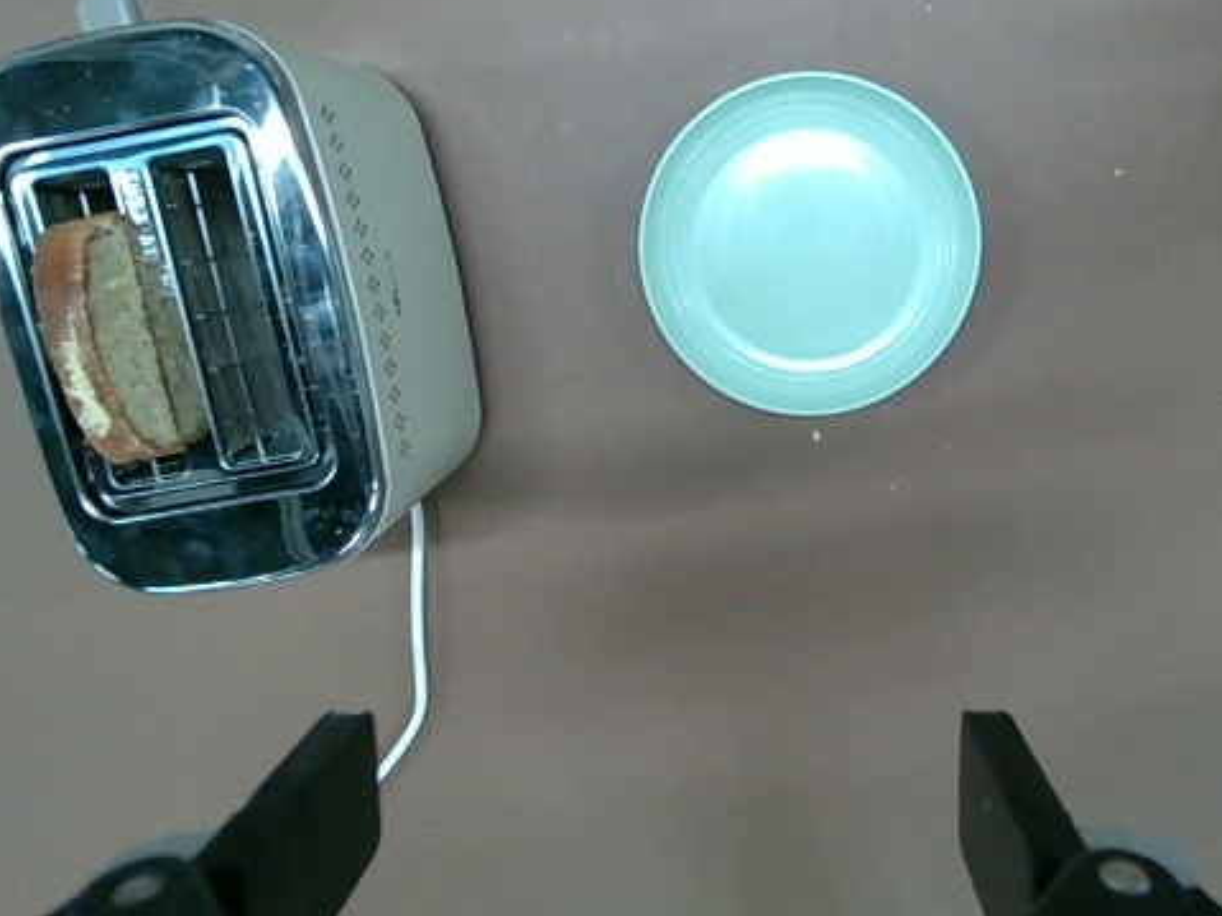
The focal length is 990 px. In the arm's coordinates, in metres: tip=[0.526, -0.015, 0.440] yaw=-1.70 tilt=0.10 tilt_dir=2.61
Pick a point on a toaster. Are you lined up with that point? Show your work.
Toaster: pixel (396, 297)
Where the gripper would land: (747, 328)
Offset right in the picture ≈ -0.169 m
Offset up in the picture ≈ 0.035 m
Picture right, in the arm's axes = (cos(yaw), sin(yaw)) = (cos(-1.70), sin(-1.70)) = (-0.129, -0.992)
Picture up, in the arm's axes = (-sin(yaw), cos(yaw)) = (0.992, -0.129)
Move = offset right × picture right + offset up × picture up = -0.169 × (-0.129, -0.992) + 0.035 × (0.992, -0.129) = (0.057, 0.163) m
Goal = tip + move = (0.526, -0.015) + (0.057, 0.163) = (0.583, 0.148) m
Distance to move = √(0.057² + 0.163²) = 0.173 m
Lined up (within 0.02 m)? 0.173 ≥ 0.02, so no
